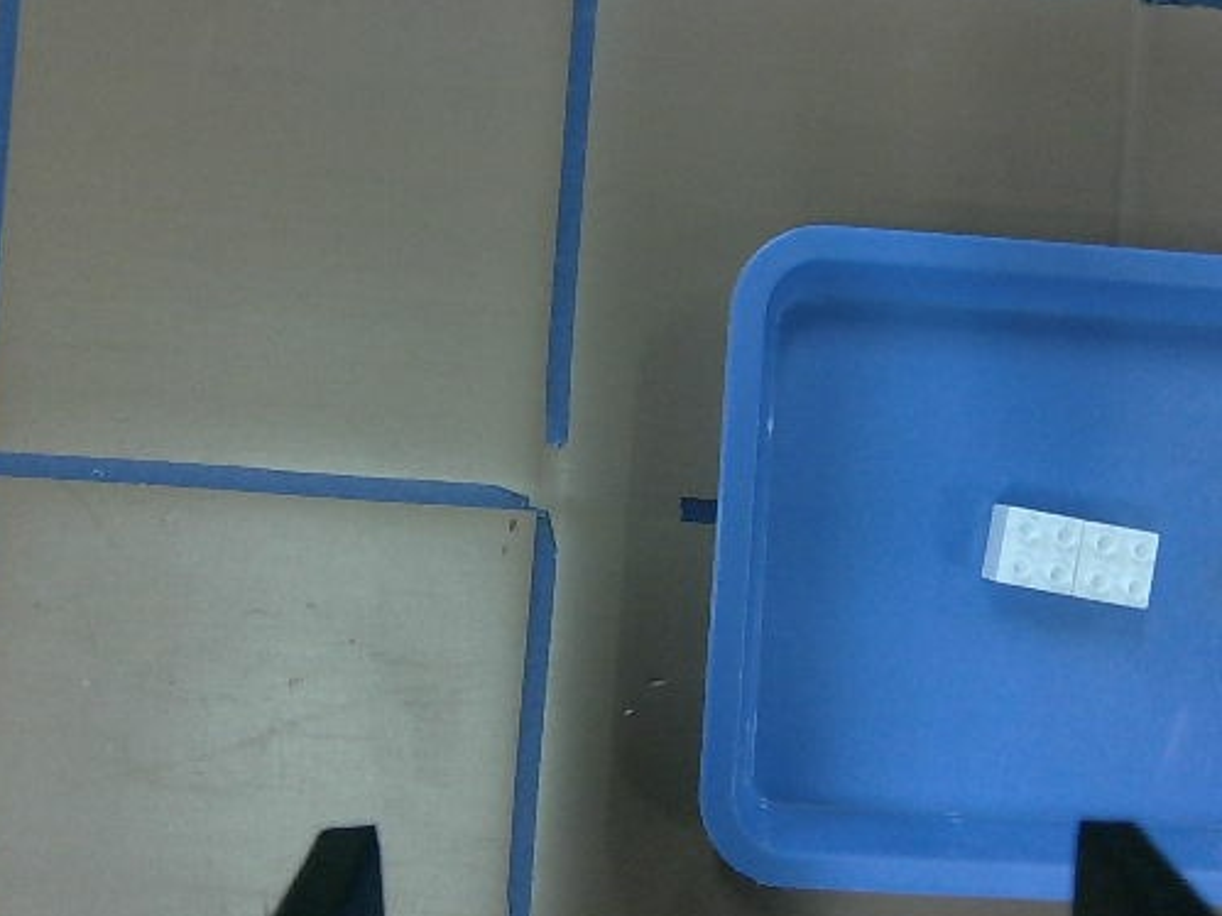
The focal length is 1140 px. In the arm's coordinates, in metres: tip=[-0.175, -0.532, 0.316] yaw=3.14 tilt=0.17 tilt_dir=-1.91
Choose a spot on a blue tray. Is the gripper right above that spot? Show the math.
Blue tray: pixel (919, 718)
Spot straight below the gripper: (639, 601)
Error right in the picture: about 0.119 m
Error up in the picture: about -0.053 m
Picture right, in the arm's axes = (cos(yaw), sin(yaw)) = (cos(3.14), sin(3.14)) = (-1.000, 0.002)
Picture up, in the arm's axes = (-sin(yaw), cos(yaw)) = (-0.002, -1.000)
Move = error right * picture right + error up * picture up = 0.119 * (-1.000, 0.002) + (-0.053) * (-0.002, -1.000) = (-0.119, 0.053) m
Goal = tip + move = (-0.175, -0.532) + (-0.119, 0.053) = (-0.294, -0.479) m
Distance to move = sqrt((-0.119)^2 + 0.053^2) = 0.130 m
Lined up (within 0.02 m)? 0.130 >= 0.02, so no
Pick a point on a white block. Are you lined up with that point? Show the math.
White block: pixel (1044, 552)
Spot straight below the gripper: (639, 601)
Error right in the picture: about 0.167 m
Error up in the picture: about 0.018 m
Picture right, in the arm's axes = (cos(yaw), sin(yaw)) = (cos(3.14), sin(3.14)) = (-1.000, 0.002)
Picture up, in the arm's axes = (-sin(yaw), cos(yaw)) = (-0.002, -1.000)
Move = error right * picture right + error up * picture up = 0.167 * (-1.000, 0.002) + 0.018 * (-0.002, -1.000) = (-0.167, -0.018) m
Goal = tip + move = (-0.175, -0.532) + (-0.167, -0.018) = (-0.342, -0.550) m
Distance to move = sqrt((-0.167)^2 + (-0.018)^2) = 0.168 m
Lined up (within 0.02 m)? 0.168 >= 0.02, so no
